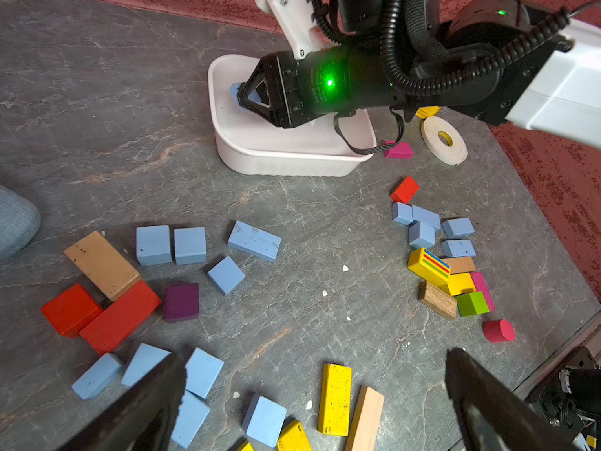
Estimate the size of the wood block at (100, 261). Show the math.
Real size ≈ 6.2 cm
Opposite edges: (79, 240), (127, 289)
Size in pixels = √((127 − 79)² + (289 − 240)²) = 69 px
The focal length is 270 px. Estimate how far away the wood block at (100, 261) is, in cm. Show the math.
Distance from the camera = focal length × real size / size in pixels = 270 × 6.2 / 69 = 24.3 cm
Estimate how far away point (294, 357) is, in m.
0.303
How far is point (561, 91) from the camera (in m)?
0.179
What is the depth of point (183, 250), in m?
0.278
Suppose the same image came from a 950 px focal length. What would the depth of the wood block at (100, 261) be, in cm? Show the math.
Distance from the camera = focal length × real size / size in pixels = 950 × 6.2 / 69 = 85.4 cm
